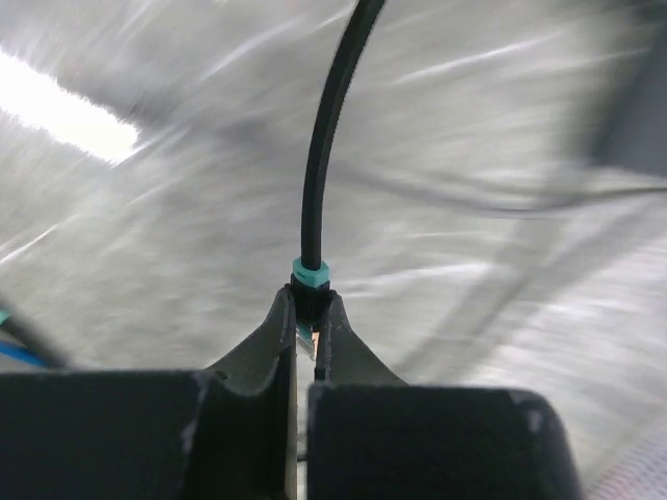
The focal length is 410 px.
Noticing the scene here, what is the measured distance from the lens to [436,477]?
1.15 inches

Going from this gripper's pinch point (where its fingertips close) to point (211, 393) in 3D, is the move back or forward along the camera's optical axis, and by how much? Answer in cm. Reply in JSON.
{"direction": "back", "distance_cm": 11.0}

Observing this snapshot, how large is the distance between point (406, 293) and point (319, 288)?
16.4 cm

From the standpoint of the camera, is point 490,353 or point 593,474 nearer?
point 490,353

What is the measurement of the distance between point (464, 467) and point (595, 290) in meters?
0.38

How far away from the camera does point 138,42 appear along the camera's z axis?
0.17m

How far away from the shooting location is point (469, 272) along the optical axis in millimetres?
291

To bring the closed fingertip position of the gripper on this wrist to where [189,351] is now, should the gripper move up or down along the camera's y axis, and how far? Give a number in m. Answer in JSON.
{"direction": "down", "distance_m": 0.045}

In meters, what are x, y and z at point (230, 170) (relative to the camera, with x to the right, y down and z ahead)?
(-0.051, -0.042, 0.206)

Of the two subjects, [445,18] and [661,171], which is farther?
[661,171]

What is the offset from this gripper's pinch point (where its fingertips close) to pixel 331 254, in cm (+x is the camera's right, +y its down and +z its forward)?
(0.6, -1.6, 10.1)

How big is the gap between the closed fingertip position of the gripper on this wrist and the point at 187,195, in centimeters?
10.0

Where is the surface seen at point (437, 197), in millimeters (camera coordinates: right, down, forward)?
(65, -34, 251)

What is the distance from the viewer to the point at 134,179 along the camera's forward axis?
19.6 centimetres

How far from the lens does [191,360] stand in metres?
0.26

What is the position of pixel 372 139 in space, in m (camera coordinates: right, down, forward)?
(0.022, -0.061, 0.220)

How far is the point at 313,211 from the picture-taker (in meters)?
0.12

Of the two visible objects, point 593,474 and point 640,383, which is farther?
point 593,474

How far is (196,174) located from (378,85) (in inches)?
4.02

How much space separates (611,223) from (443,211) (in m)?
0.15

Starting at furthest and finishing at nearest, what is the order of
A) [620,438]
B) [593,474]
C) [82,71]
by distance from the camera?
[593,474], [620,438], [82,71]

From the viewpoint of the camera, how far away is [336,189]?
8.99 inches

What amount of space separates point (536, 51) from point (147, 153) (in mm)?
210

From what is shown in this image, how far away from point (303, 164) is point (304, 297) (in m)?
0.11

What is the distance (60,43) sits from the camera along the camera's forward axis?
0.16 meters

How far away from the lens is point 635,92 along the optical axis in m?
0.24

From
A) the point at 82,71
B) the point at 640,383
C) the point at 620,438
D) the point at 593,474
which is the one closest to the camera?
the point at 82,71
